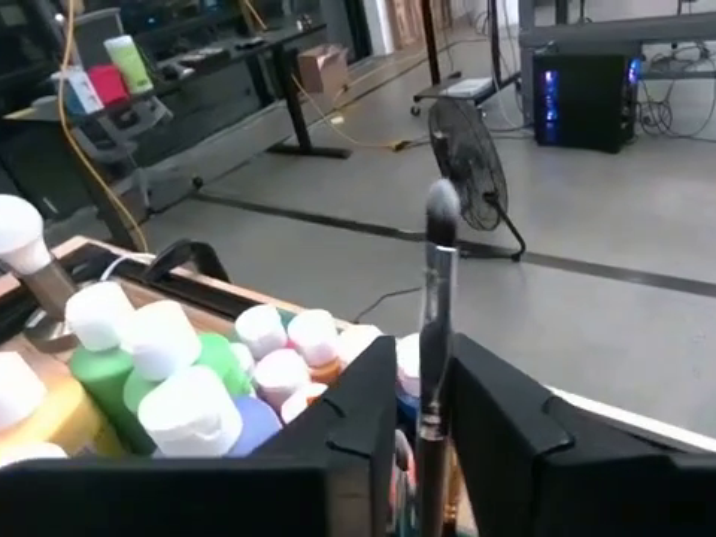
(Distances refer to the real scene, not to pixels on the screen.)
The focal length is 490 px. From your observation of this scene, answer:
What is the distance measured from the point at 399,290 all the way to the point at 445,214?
69.17 inches

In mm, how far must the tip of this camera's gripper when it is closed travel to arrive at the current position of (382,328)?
1576

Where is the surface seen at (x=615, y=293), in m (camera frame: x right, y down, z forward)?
(0.856, 0.082, 1.563)

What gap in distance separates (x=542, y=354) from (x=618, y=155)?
4.608ft

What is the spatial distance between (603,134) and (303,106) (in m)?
2.332

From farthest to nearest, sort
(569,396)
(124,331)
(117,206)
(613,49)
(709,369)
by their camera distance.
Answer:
(117,206) > (613,49) > (709,369) > (569,396) > (124,331)

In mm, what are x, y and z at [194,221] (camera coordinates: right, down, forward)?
(-904, -262, 2734)

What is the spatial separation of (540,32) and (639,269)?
1550 mm

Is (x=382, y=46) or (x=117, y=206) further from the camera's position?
(x=382, y=46)

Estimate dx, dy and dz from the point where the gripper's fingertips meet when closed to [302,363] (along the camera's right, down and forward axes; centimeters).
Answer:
(-4.6, 3.3, 15.5)

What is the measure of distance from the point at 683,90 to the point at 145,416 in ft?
9.994

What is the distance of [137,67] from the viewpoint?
80.36 inches

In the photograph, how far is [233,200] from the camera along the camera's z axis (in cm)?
285.6

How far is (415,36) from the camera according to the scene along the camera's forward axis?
4.719 m

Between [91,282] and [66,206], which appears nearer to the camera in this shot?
[91,282]

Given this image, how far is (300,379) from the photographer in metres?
0.254

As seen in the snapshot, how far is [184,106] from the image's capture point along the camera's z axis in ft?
11.757

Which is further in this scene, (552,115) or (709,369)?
(552,115)

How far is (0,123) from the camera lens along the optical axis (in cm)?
292.4

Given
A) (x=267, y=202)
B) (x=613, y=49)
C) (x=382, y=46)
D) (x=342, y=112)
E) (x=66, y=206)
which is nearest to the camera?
(x=613, y=49)

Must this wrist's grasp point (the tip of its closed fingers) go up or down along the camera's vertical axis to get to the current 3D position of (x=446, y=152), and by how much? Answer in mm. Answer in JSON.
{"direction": "up", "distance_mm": 459}

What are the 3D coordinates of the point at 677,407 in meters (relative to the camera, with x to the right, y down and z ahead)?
(0.818, 0.357, 1.189)

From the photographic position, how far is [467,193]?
180.9 centimetres

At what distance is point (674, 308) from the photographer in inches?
57.15

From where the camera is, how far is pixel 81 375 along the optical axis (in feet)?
0.768

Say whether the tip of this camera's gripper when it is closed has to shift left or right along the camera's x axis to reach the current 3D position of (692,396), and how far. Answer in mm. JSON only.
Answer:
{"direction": "right", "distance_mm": 854}

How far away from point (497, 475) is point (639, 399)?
1.402m
